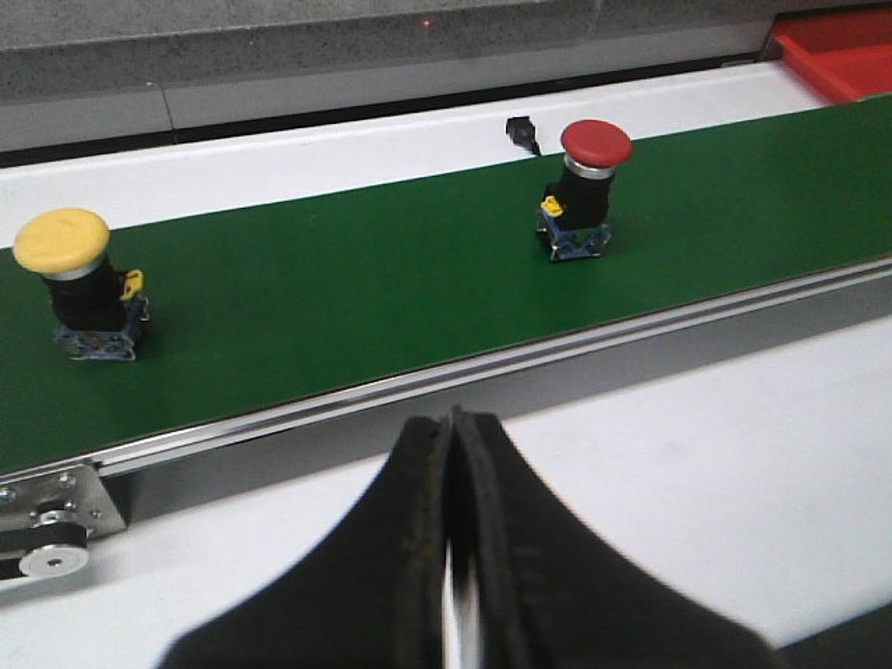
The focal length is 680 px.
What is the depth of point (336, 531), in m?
0.080
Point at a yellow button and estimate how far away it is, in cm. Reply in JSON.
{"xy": [63, 240], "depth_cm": 29.0}
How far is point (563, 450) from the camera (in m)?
0.400
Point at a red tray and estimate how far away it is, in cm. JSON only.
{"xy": [841, 52], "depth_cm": 72.9}
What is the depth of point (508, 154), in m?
0.593
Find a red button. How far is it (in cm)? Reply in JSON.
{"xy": [593, 142], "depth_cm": 35.9}
